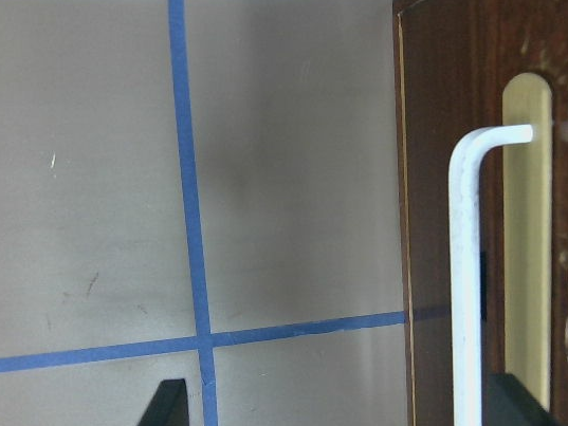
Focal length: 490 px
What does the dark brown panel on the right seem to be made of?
Wood, or something wood-like

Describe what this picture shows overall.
The camera looks down at a pale grey floor crossed by blue lines. On the right is a dark brown wooden surface with a white handle mounted over a cream-coloured strip. Dark gripper fingers show at the bottom edge.

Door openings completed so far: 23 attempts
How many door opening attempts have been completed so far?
23 attempts have been completed so far.

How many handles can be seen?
There is one handle in view.

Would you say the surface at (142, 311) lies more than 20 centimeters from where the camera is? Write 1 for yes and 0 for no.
1

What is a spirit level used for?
A spirit level is used to check whether a surface is level or upright.

